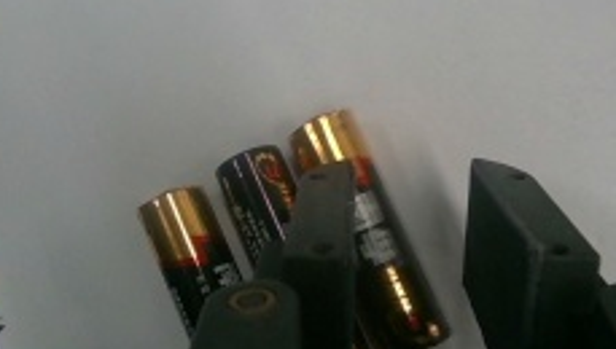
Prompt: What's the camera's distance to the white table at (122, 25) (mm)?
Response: About 138 mm.

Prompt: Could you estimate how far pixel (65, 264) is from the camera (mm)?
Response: About 132 mm.

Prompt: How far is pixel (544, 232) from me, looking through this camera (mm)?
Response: About 73 mm.

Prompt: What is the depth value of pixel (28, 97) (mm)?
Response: About 139 mm.

